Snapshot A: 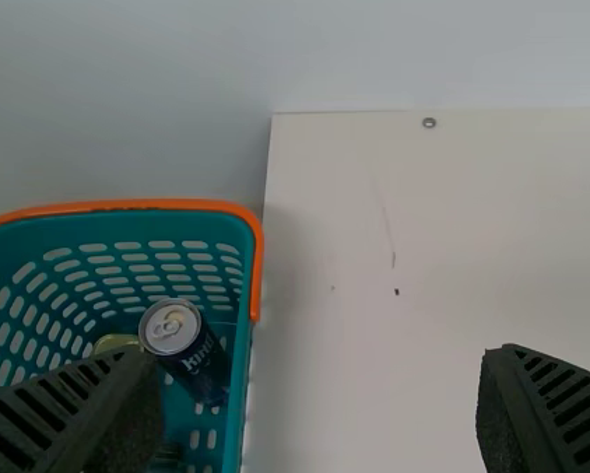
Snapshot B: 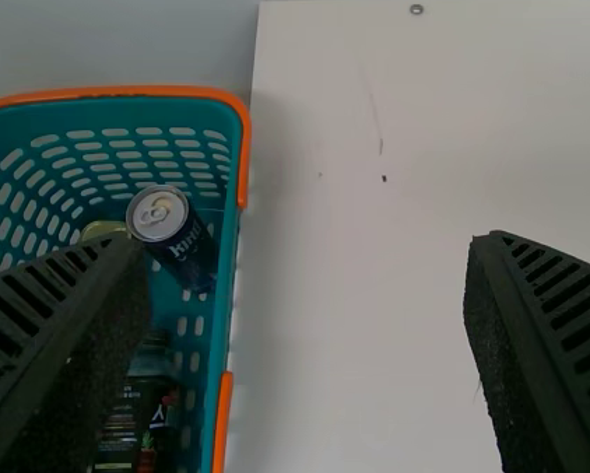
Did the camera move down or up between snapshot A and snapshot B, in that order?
down
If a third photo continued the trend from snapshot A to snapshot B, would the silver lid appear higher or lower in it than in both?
higher
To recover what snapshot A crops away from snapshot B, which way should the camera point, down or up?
down
